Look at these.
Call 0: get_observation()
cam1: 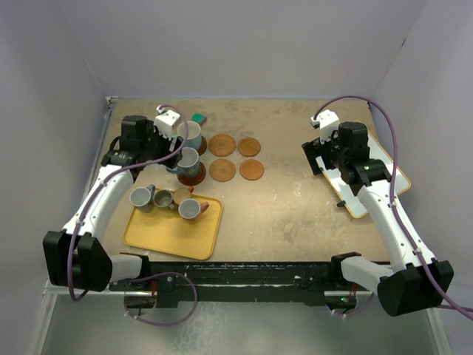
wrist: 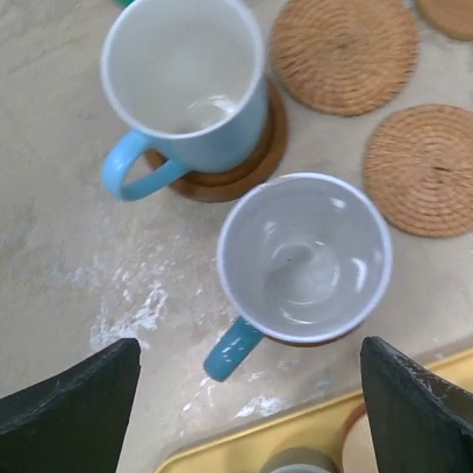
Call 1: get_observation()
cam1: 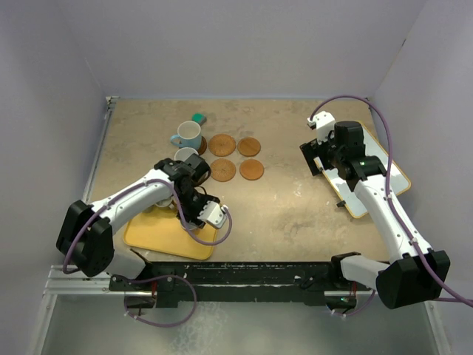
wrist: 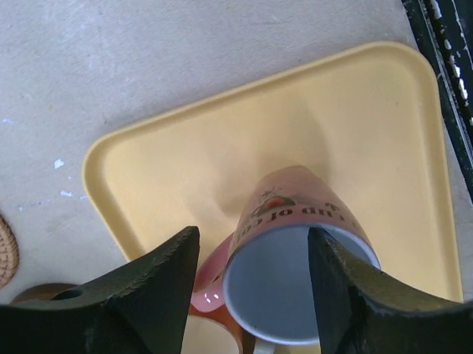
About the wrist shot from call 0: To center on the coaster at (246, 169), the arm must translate left.
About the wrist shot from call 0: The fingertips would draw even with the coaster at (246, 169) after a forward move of 193 millimeters.
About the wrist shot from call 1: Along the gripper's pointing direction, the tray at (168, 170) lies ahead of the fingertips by 67 millimeters.
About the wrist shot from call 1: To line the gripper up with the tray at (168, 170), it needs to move 59 millimeters left.
